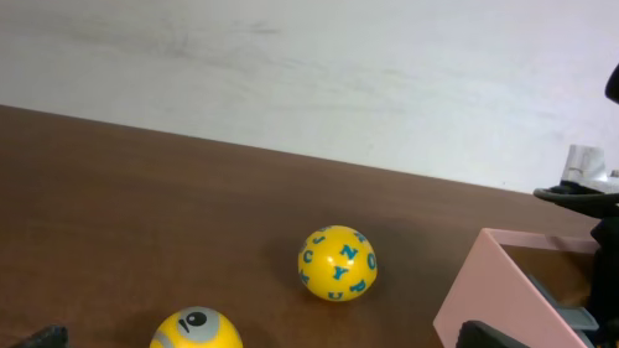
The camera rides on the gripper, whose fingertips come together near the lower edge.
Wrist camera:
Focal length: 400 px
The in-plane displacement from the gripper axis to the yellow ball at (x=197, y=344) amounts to 1.6 in left and 3.9 in down.
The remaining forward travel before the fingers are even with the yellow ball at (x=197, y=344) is 3.8 in.
